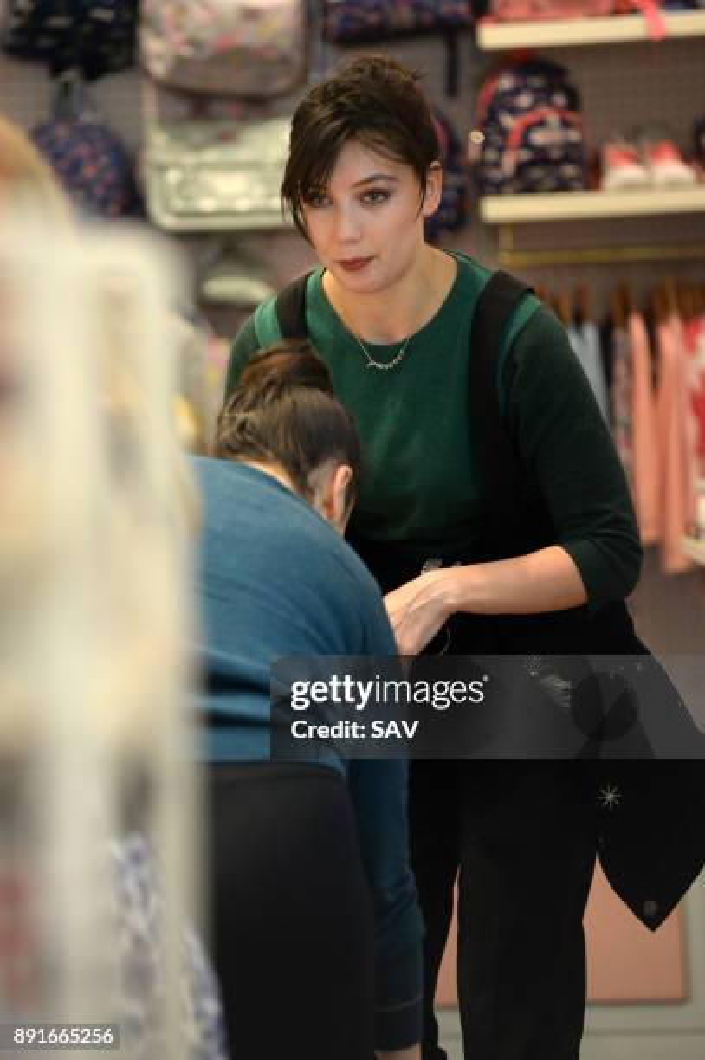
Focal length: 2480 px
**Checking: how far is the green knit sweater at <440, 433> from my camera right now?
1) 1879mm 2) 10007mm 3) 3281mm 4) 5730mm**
3) 3281mm

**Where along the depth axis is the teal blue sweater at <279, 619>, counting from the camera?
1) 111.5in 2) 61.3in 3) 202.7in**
1) 111.5in

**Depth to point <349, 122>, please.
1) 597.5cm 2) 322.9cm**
2) 322.9cm

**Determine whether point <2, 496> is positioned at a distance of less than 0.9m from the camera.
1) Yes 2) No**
2) No

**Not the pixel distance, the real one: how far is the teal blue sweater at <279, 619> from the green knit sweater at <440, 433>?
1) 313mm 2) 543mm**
2) 543mm

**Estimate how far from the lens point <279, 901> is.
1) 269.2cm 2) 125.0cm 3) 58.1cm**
1) 269.2cm

